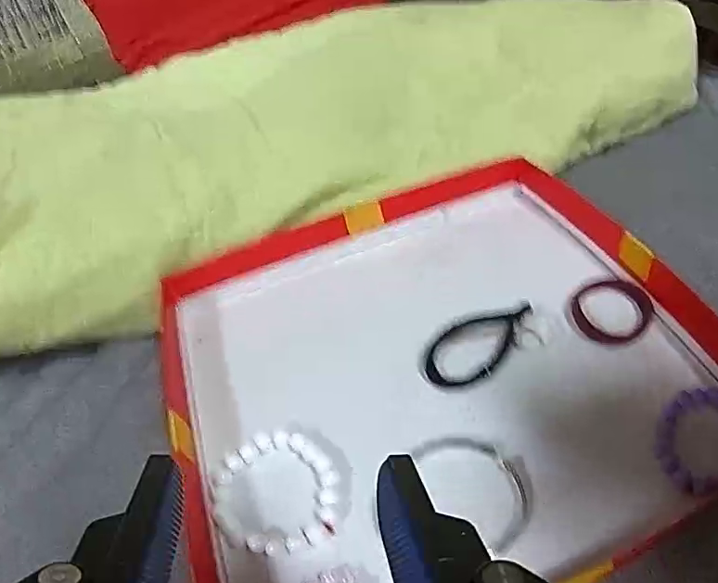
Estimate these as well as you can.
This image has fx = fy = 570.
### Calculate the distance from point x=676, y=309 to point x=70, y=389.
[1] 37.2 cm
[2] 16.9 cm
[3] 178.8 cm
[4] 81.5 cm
1

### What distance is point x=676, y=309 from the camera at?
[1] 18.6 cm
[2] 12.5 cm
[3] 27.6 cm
3

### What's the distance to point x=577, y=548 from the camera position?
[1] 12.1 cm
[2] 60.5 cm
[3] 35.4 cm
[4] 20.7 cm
4

